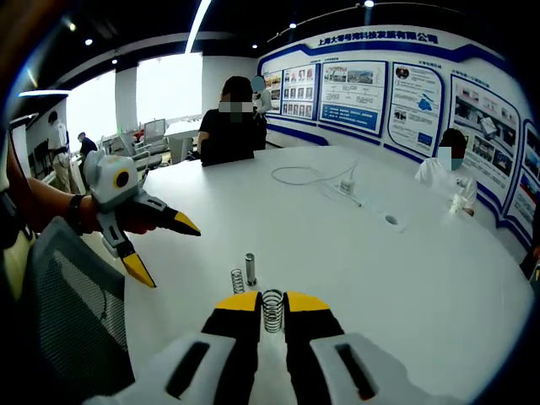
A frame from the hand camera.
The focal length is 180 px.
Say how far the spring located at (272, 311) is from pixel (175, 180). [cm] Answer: 56.6 centimetres
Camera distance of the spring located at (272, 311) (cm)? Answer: 11.1 centimetres
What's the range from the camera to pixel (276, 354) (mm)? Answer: 153 millimetres
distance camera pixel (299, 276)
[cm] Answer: 25.7 centimetres
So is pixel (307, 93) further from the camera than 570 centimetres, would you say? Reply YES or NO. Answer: NO
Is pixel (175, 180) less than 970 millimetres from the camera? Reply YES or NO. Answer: YES
